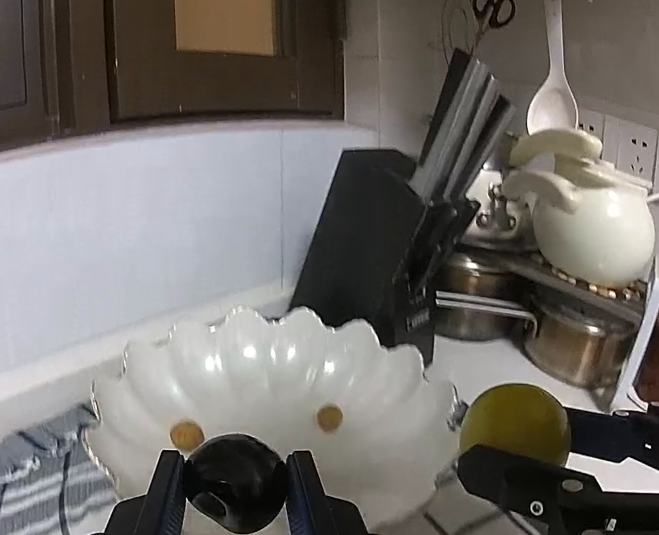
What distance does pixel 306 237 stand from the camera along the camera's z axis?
578 mm

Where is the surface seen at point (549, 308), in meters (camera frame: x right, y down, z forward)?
(0.268, 0.037, 0.488)

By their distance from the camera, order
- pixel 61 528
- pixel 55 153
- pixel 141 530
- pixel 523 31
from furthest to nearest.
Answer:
1. pixel 523 31
2. pixel 55 153
3. pixel 61 528
4. pixel 141 530

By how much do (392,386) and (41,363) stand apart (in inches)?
13.06

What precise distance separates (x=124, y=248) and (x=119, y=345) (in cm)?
9.8

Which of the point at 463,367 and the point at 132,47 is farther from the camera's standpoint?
the point at 463,367

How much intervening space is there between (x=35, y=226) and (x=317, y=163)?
34.5 centimetres

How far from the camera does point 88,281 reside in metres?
0.369

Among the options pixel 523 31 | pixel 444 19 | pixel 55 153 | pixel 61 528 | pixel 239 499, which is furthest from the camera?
pixel 444 19

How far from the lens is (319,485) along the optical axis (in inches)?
3.84

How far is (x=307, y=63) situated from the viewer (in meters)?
0.586

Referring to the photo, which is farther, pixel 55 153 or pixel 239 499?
pixel 55 153

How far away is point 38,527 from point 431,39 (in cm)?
78.5

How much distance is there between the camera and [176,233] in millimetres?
431

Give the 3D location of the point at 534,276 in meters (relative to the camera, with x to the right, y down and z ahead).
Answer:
(0.238, 0.001, 0.475)

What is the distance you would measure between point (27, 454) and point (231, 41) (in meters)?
0.522

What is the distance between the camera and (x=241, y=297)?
1.694 feet

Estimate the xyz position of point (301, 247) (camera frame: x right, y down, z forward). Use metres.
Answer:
(-0.036, -0.026, 0.575)

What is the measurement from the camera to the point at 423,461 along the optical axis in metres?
0.303

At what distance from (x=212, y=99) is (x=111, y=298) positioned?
0.265 m

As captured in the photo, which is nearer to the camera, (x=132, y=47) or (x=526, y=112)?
(x=132, y=47)

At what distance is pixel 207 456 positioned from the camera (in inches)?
4.14

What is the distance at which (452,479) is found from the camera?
334 mm
